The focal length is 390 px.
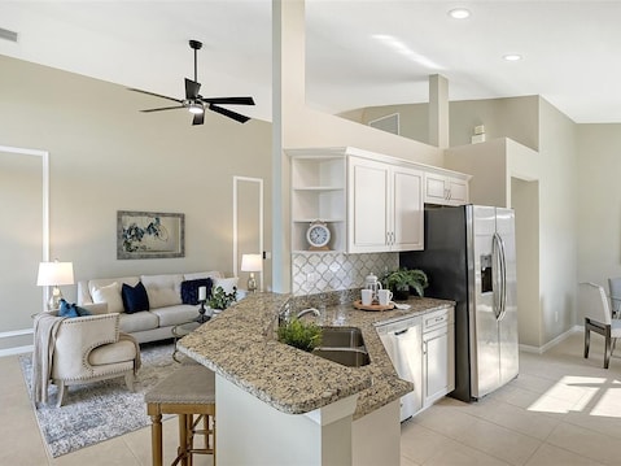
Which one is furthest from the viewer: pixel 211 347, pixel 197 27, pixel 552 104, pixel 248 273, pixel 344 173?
pixel 248 273

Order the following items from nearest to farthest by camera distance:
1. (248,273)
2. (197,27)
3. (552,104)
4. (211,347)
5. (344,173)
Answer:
(211,347) → (344,173) → (197,27) → (552,104) → (248,273)

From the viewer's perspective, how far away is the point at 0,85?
480cm

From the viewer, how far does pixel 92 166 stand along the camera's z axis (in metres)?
5.46

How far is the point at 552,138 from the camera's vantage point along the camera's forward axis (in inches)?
215

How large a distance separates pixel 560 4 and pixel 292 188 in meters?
2.44

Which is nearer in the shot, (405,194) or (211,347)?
(211,347)

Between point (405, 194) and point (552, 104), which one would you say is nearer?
point (405, 194)

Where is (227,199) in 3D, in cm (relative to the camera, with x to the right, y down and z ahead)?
(-143, -58, 677)

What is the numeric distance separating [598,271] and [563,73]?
3.43 metres

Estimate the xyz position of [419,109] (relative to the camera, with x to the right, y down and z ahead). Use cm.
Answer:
(165, -187, 601)

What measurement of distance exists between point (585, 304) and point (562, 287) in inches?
38.0

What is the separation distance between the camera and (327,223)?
126 inches

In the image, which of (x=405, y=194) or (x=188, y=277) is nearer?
(x=405, y=194)

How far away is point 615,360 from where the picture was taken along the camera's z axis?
15.5ft

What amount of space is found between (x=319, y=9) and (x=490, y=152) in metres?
2.48

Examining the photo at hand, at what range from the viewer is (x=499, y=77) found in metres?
4.50

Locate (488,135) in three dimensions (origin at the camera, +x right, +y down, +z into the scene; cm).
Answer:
(243, -133, 541)

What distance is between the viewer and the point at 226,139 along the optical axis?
22.1 ft

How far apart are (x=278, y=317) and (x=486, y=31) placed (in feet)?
10.0

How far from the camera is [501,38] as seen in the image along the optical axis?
356cm

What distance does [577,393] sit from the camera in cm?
375

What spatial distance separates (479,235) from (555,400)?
1680mm
